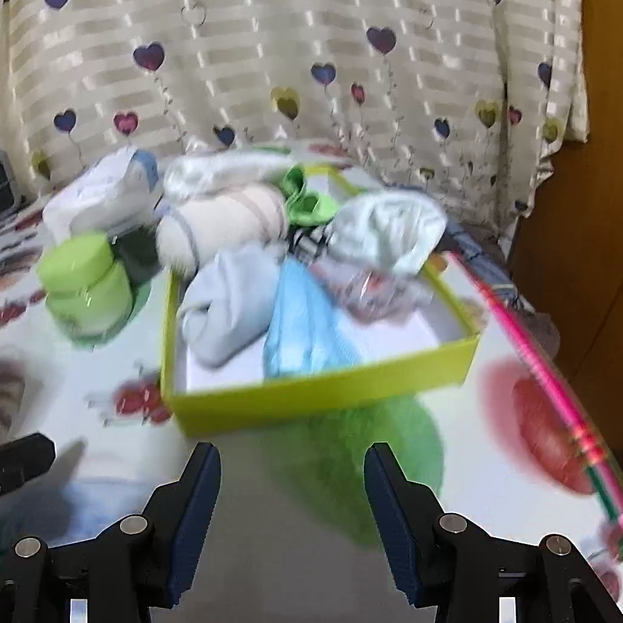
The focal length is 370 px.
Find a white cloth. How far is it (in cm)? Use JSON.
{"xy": [225, 310], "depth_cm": 18.0}
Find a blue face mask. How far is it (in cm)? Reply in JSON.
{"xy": [306, 342], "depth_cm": 16.3}
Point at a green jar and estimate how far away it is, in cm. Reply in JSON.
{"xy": [81, 277], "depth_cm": 19.3}
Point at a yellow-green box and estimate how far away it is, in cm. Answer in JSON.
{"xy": [202, 413], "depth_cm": 15.9}
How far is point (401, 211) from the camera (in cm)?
17.9
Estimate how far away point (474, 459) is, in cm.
15.3
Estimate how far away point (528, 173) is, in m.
0.67
